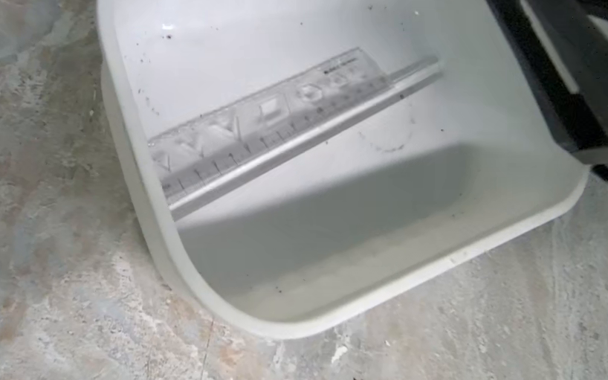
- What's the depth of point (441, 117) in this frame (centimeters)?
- 33.7 cm
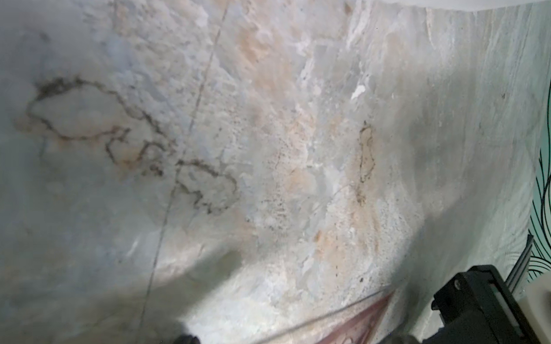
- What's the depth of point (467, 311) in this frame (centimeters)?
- 17.1 cm
